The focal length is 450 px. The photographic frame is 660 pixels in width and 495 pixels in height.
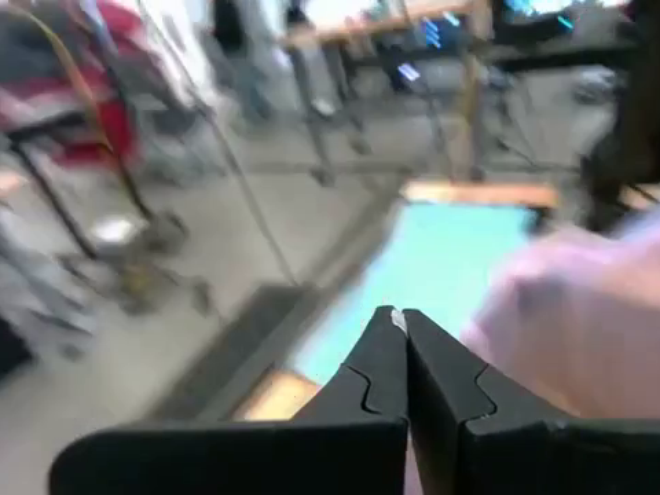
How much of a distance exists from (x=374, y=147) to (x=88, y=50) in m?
2.084

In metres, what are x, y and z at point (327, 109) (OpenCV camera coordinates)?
(-0.009, -1.115, 3.619)

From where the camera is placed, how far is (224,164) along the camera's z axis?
4.407 metres

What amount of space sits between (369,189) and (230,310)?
4.366 feet

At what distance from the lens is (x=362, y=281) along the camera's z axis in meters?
0.731

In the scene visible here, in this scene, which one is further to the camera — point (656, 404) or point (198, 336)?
point (198, 336)

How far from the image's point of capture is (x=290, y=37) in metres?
2.829

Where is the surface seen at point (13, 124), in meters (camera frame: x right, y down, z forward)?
(-1.678, -0.654, 2.489)

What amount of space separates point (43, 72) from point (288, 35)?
1.379 metres

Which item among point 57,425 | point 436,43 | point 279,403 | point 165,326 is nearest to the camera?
point 279,403

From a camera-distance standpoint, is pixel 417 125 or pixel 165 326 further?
pixel 417 125

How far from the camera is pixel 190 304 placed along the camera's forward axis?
2439 millimetres

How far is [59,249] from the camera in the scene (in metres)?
3.299

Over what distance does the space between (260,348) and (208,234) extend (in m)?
2.283

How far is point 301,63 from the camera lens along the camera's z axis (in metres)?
3.100

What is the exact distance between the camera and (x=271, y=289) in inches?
46.40

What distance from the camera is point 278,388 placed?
594mm
